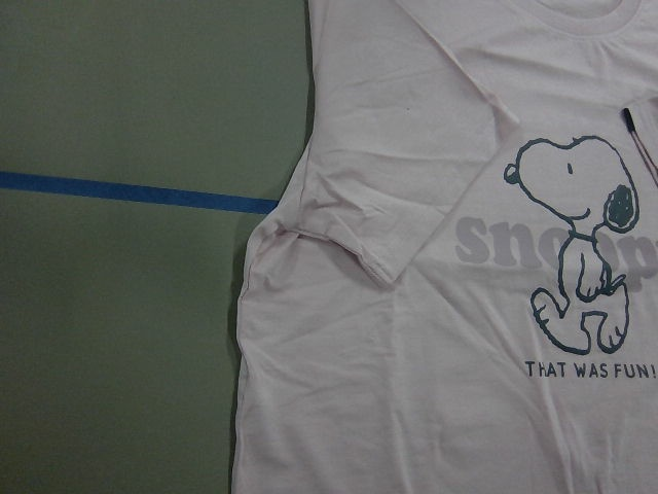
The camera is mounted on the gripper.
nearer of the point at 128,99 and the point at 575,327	The point at 128,99
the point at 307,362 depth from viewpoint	299 mm
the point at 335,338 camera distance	305 mm
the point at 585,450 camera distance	334 mm
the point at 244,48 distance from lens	323 mm
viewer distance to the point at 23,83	285 mm
